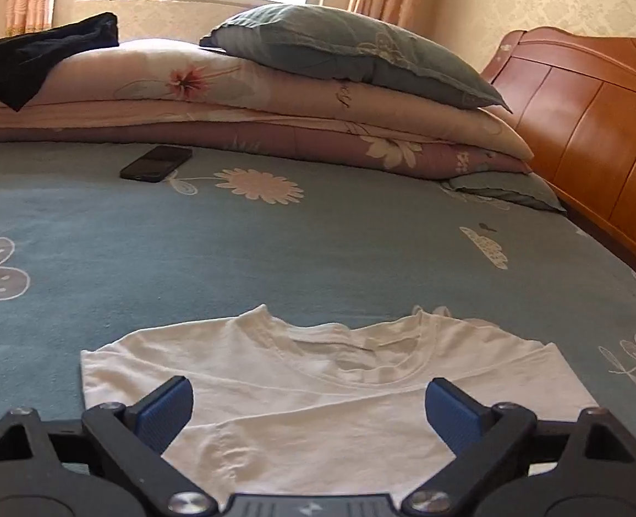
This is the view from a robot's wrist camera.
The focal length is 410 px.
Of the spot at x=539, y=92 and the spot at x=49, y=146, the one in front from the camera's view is the spot at x=49, y=146.
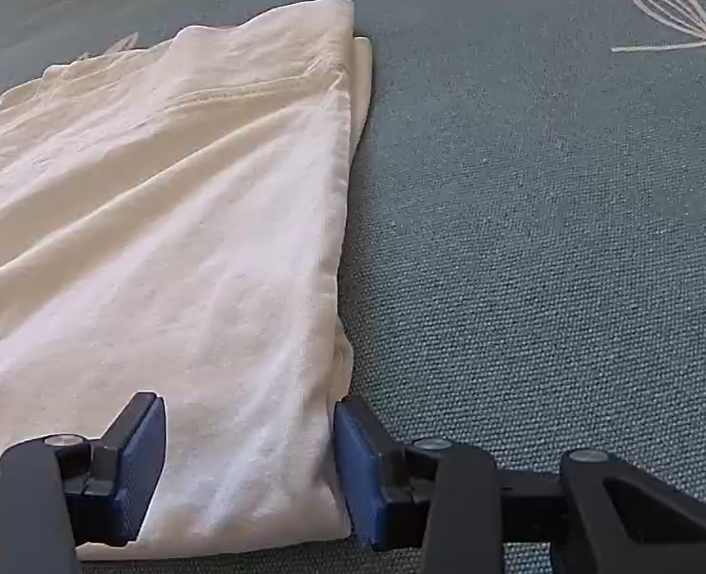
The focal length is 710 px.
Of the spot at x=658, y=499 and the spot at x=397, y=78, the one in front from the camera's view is the spot at x=658, y=499.
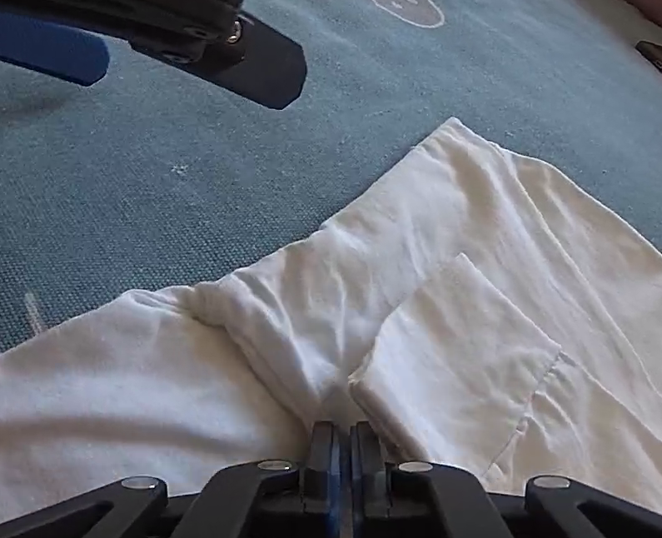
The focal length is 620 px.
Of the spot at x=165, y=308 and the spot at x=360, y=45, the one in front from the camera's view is the spot at x=165, y=308.
